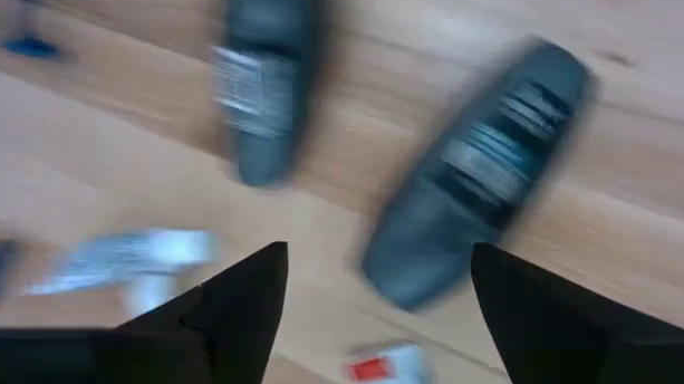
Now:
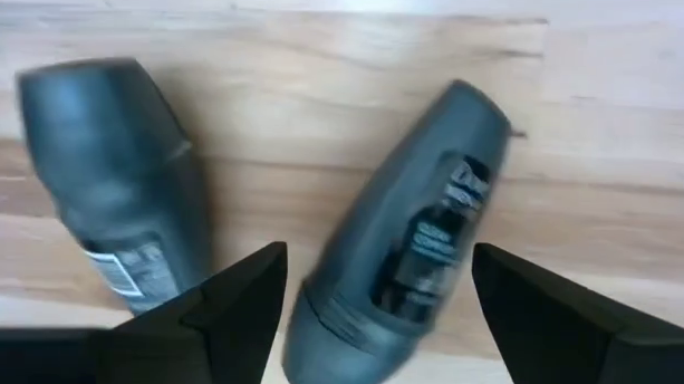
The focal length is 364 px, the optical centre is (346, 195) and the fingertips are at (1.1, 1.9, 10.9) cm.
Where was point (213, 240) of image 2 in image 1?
[319, 104]
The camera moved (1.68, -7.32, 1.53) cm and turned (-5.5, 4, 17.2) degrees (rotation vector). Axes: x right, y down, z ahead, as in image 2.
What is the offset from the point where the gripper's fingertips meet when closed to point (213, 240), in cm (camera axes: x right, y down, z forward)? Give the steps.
Match in image 1: (319, 104)
Lens distortion: small
Without the rotation = (319, 104) rotated by (5.5, -4, -17.2) degrees = (260, 82)
Shift in y = 82 − 240 = -158 px
Pixels from centre = 82 − 195 = -113 px
Depth = (focal length × move down − pixels from centre × move ahead) ÷ shift = (364 × (-7.32) − (-113) × 1.53) ÷ (-158) = (-2664.48 − (-172.89)) ÷ (-158) = -2491.59 ÷ (-158) = 15.8 cm
Right of the camera = (x − centre x) × depth ÷ focal length = (213 − 346) × 15.8 ÷ 364 = -5.8 cm
Down from the camera = (y − centre y) × depth ÷ focal length = (240 − 195) × 15.8 ÷ 364 = 2.0 cm
From the fingertips = (right, down, depth) − fingertips = (-5.8, 2.0, 15.8) − (1.1, 1.9, 10.9) = (-6.9, 0.1, 4.9) cm
Is that point where the fingertips would close? no
